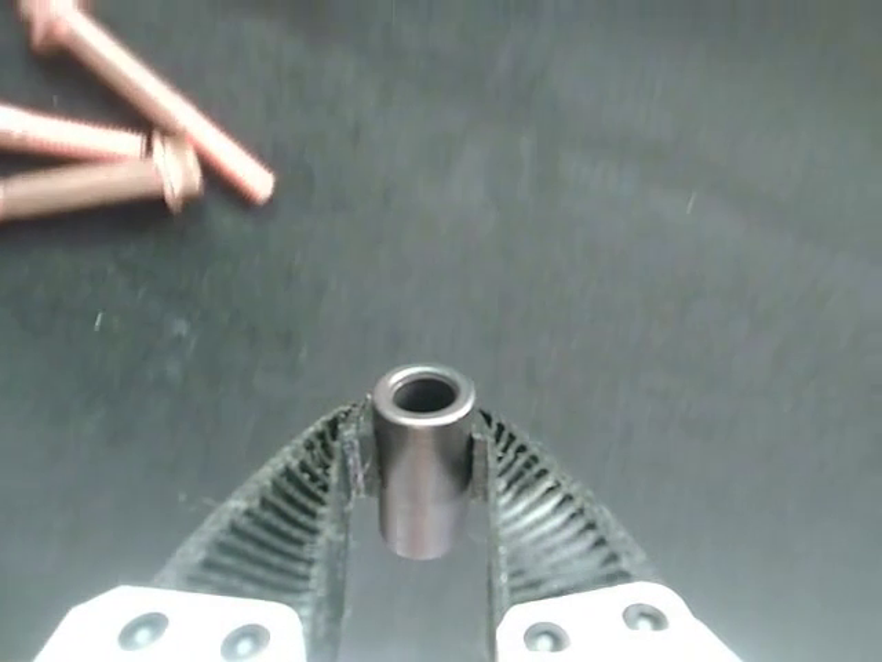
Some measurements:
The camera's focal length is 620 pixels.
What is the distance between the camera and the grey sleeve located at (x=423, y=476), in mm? Close to 120 millimeters.
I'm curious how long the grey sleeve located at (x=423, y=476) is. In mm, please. I'd put the grey sleeve located at (x=423, y=476) at 41 millimeters.
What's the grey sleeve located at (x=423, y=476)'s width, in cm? I'd say 1.8 centimeters.
